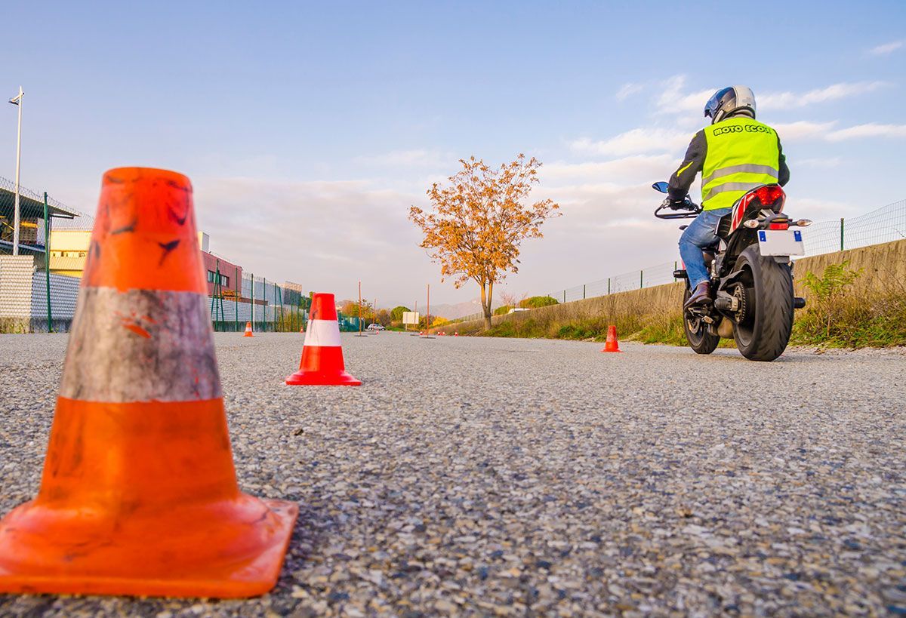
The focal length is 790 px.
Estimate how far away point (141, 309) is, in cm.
167.7
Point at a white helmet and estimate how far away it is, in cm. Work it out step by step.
Location: (730, 103)
Opposite edges: (705, 111), (753, 97)
Size in the image = √((753 − 705)² + (111 − 97)²) = 50 px
Physical size ≈ 27.6 cm
Depth = focal length × physical size / size in the image = 790 × 27.6 / 50 = 436.1 cm
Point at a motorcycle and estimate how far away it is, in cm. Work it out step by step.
Location: (746, 275)
Opposite edges: (744, 355), (746, 193)
Size in the image = √((746 − 744)² + (355 − 193)²) = 162 px
Physical size ≈ 82.6 cm
Depth = focal length × physical size / size in the image = 790 × 82.6 / 162 = 402.8 cm
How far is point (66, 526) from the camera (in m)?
1.601
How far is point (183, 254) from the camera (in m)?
1.725
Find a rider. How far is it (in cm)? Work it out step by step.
Location: (722, 175)
Opposite edges: (684, 307), (751, 91)
Size in the image = √((751 − 684)² + (307 − 91)²) = 226 px
Physical size ≈ 121.2 cm
Depth = focal length × physical size / size in the image = 790 × 121.2 / 226 = 423.7 cm
